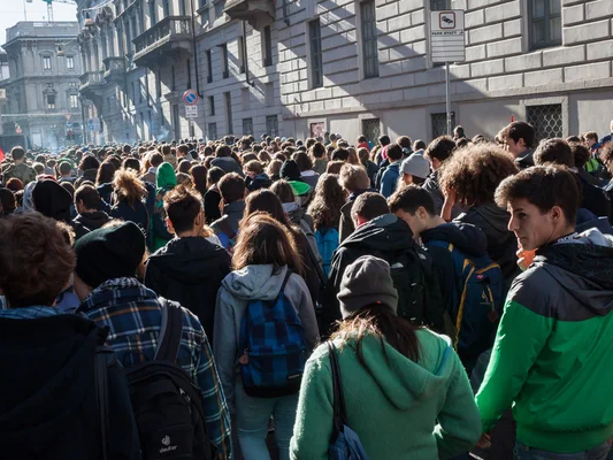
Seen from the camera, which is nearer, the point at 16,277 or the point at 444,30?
the point at 16,277

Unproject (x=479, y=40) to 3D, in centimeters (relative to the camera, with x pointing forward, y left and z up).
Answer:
(1784, -400, 439)

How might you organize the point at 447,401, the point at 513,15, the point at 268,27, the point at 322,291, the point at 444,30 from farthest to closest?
the point at 268,27 > the point at 513,15 > the point at 444,30 > the point at 322,291 > the point at 447,401

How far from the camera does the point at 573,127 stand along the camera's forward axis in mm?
15713

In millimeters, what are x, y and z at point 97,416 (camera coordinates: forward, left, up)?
(2328, 630, -563)

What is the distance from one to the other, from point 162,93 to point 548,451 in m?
47.5

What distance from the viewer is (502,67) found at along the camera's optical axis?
680 inches

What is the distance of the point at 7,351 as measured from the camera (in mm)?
2300

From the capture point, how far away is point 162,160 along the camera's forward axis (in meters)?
11.5

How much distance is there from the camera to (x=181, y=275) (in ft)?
14.3

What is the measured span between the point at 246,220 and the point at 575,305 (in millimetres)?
2462

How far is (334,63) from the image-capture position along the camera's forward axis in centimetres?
2493

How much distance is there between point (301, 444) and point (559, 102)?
14.7 metres

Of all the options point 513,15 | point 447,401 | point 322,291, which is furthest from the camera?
point 513,15

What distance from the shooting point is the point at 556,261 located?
2876mm

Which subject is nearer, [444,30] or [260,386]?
[260,386]

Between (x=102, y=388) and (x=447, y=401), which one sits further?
(x=447, y=401)

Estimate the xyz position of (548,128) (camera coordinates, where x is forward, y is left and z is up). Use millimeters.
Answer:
(16622, -5222, 2201)

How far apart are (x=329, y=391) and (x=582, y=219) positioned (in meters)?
3.00

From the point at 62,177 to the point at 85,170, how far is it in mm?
618

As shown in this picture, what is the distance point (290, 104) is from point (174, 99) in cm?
1828

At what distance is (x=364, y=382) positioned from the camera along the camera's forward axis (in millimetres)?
2582

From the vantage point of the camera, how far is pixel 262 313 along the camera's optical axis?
4.12 m
